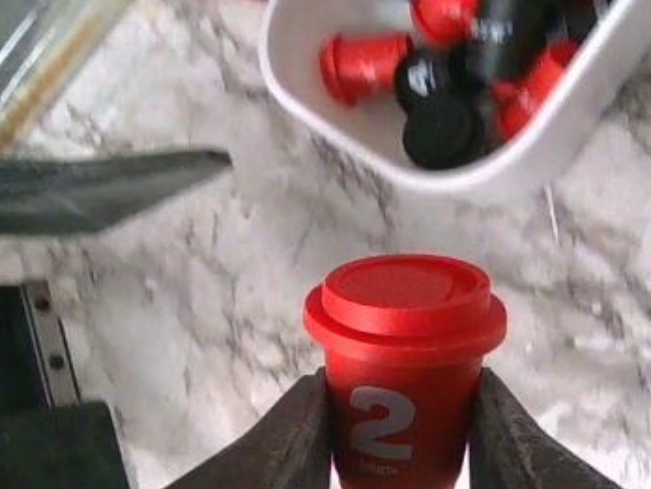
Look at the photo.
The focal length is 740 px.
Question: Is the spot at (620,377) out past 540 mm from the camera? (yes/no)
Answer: No

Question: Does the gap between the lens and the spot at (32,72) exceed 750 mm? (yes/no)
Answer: No

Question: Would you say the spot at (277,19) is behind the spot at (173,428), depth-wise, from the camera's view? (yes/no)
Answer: No

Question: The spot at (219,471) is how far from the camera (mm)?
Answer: 93 mm

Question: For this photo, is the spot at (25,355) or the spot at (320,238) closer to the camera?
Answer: The spot at (25,355)

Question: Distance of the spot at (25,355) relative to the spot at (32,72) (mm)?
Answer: 374 mm

